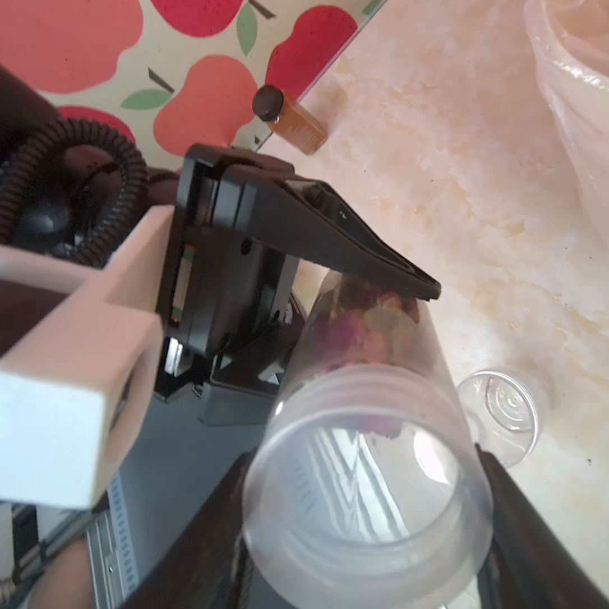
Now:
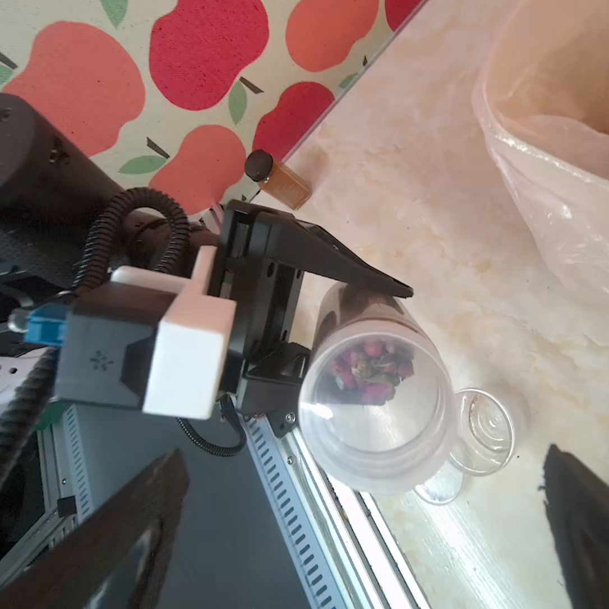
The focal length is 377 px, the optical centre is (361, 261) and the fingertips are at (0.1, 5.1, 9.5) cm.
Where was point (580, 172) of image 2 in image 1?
out of view
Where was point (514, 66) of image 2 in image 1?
out of view
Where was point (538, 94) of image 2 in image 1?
out of view
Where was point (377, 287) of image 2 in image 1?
[388, 282]
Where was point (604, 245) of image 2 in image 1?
out of view
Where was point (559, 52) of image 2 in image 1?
out of view
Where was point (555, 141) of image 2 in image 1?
out of view
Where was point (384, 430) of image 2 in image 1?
[375, 495]
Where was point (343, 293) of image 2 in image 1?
[345, 280]
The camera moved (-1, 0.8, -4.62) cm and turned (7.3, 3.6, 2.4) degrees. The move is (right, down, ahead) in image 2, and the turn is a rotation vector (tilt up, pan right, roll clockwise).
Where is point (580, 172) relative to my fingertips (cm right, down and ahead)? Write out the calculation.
In image 1: out of view, so can't triangulate
Depth by eye ~ 18.6 cm
Right of the camera ~ 10.8 cm
Down from the camera ~ -4.1 cm
Offset = (right, down, depth) - fingertips = (10.8, -4.1, 18.6) - (0.1, 5.1, 9.5) = (10.7, -9.2, 9.1) cm
Would the fingertips close on that exact spot? no
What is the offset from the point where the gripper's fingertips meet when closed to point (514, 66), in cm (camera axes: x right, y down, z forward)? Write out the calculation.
In image 1: out of view, so can't triangulate
Depth by eye ~ 22.0 cm
Right of the camera ~ 8.9 cm
Down from the camera ~ -10.6 cm
Offset = (right, down, depth) - fingertips = (8.9, -10.6, 22.0) - (0.1, 5.1, 9.5) = (8.8, -15.7, 12.5) cm
Would the fingertips close on that exact spot? no
